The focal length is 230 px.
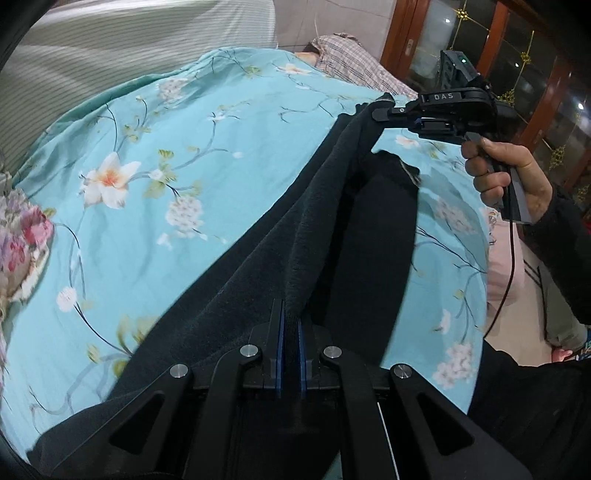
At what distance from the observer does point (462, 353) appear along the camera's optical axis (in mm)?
175

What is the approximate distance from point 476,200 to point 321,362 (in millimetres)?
418

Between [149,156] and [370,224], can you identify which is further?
[149,156]

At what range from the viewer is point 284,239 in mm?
168

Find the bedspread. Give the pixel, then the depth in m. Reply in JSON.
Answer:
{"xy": [221, 229], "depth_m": 0.230}

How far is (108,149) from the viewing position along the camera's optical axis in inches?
9.92

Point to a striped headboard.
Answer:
(129,48)

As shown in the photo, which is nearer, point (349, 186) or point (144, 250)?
point (144, 250)

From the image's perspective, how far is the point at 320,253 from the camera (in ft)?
0.472

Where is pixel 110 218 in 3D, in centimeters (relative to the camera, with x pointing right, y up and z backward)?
(-22.2, 3.6, -21.3)

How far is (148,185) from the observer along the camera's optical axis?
24.7 cm

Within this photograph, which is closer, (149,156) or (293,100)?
(149,156)

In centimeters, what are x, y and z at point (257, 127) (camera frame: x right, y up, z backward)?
(-5.3, 18.9, -32.3)

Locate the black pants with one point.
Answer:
[332, 229]

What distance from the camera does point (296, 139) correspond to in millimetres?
318

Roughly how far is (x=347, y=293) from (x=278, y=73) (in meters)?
0.577

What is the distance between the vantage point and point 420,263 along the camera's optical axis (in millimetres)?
222

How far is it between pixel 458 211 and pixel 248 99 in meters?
0.423

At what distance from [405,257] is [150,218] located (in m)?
0.287

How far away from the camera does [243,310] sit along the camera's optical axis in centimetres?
14.7
